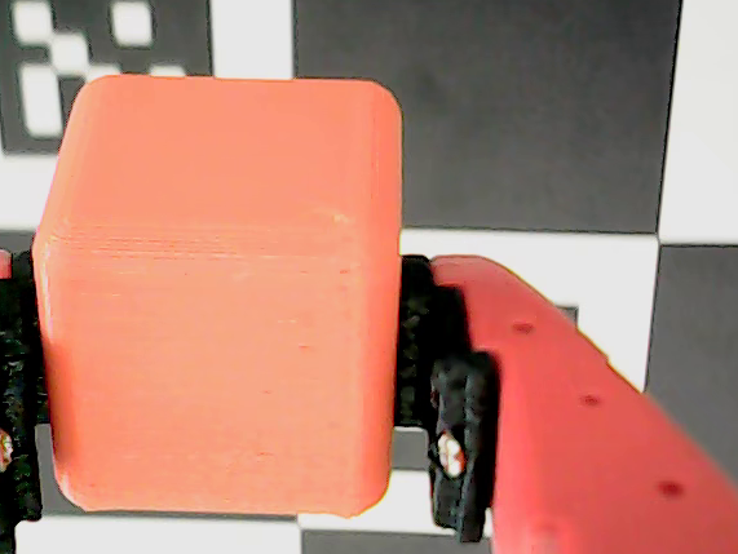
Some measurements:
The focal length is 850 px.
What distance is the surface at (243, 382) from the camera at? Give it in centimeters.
9.8 cm
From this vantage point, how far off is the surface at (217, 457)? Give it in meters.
0.102 m
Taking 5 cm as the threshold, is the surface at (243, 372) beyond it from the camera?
Yes
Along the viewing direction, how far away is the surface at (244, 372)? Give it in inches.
3.8 in
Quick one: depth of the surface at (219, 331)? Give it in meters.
0.096 m
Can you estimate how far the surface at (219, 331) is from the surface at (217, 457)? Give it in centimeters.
1.7 cm
